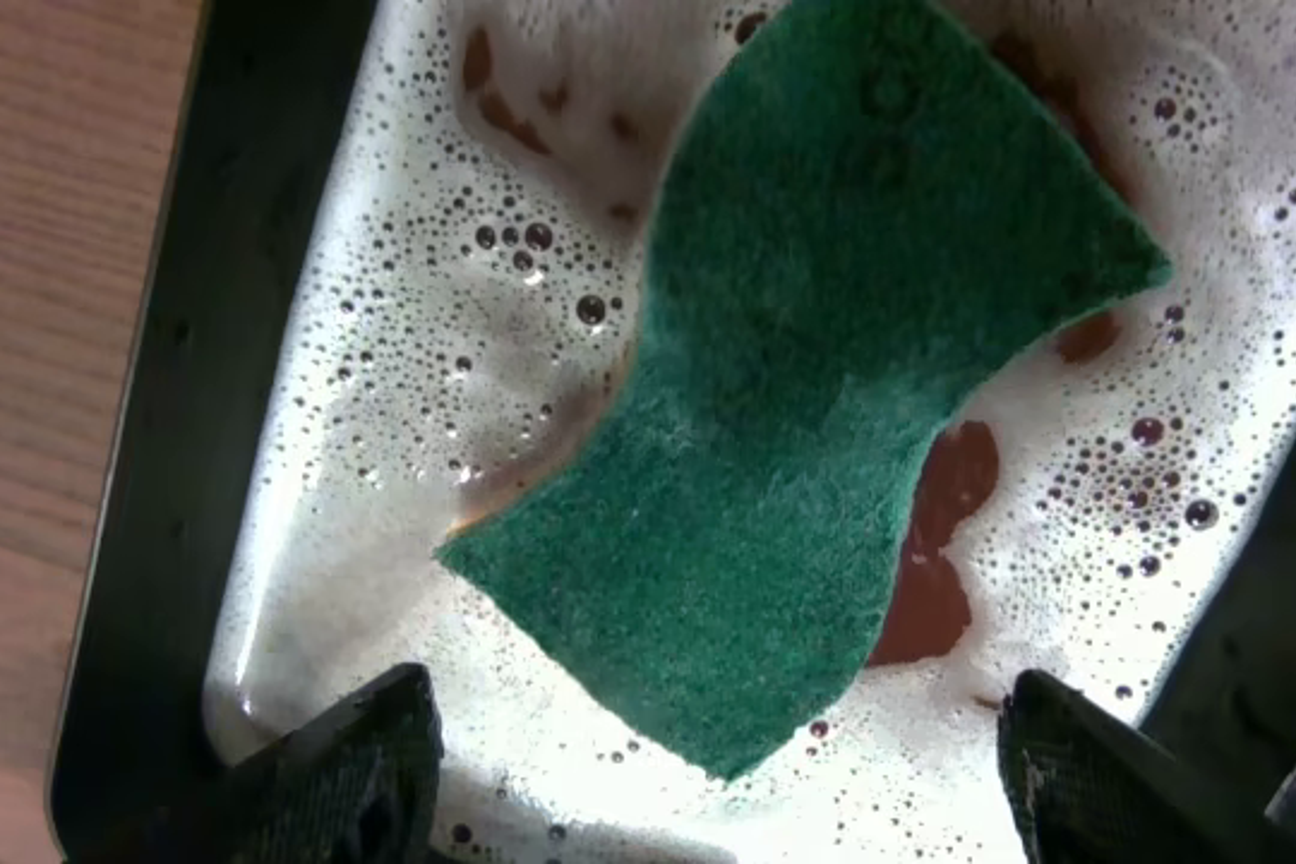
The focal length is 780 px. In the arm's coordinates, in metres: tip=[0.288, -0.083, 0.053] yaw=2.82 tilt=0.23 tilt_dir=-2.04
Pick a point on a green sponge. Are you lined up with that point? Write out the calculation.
Green sponge: at (836, 361)
Spot straight below the gripper: (709, 598)
Error right in the picture ≈ 0.019 m
Error up in the picture ≈ 0.039 m
Picture right, in the arm's axes = (cos(yaw), sin(yaw)) = (cos(2.82), sin(2.82)) = (-0.949, 0.316)
Picture up, in the arm's axes = (-sin(yaw), cos(yaw)) = (-0.316, -0.949)
Move = error right × picture right + error up × picture up = 0.019 × (-0.949, 0.316) + 0.039 × (-0.316, -0.949) = (-0.030, -0.031) m
Goal = tip + move = (0.288, -0.083) + (-0.030, -0.031) = (0.258, -0.114) m
Length of the move = √((-0.030)² + (-0.031)²) = 0.043 m
Lined up (within 0.02 m)? 0.043 ≥ 0.02, so no
